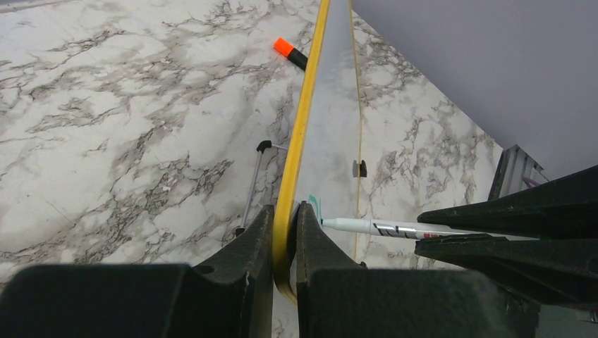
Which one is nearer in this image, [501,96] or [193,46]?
[193,46]

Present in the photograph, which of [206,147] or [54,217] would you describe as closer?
[54,217]

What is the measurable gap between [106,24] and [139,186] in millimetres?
263

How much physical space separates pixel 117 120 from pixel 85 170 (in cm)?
7.5

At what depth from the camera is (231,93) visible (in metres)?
0.465

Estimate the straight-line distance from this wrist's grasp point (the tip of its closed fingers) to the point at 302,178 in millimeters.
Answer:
18

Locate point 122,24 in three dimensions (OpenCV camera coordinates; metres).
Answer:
(-0.263, -0.218, 0.442)

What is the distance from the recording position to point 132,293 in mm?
33

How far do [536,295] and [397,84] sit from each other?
0.575 meters

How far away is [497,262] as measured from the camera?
0.533ft

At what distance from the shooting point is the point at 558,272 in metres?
0.153

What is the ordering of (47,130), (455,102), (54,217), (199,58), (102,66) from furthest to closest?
(455,102) → (199,58) → (102,66) → (47,130) → (54,217)

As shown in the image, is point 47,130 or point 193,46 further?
point 193,46

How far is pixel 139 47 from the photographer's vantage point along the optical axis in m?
0.435

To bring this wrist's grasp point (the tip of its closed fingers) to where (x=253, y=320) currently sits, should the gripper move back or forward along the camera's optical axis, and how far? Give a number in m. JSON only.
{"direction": "back", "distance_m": 0.074}

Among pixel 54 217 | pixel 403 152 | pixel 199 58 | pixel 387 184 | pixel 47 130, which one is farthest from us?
pixel 403 152

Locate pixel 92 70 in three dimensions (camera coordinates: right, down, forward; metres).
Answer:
(-0.269, -0.131, 0.387)

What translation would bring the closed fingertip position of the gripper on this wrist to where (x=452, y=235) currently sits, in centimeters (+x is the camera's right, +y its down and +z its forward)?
(9.2, 1.7, 2.1)

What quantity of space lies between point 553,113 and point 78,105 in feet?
2.896

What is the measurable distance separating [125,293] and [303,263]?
0.055 metres

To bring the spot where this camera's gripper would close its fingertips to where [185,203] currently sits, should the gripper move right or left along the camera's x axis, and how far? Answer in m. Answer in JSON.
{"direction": "left", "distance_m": 0.129}

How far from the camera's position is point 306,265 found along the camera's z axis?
80mm

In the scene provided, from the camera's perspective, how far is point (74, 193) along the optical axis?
0.313 m

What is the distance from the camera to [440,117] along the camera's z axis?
686mm

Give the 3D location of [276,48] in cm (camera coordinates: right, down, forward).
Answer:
(-4.7, -22.6, 55.2)

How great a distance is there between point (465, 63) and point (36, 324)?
0.841 metres

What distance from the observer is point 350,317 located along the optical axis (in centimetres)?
3.2
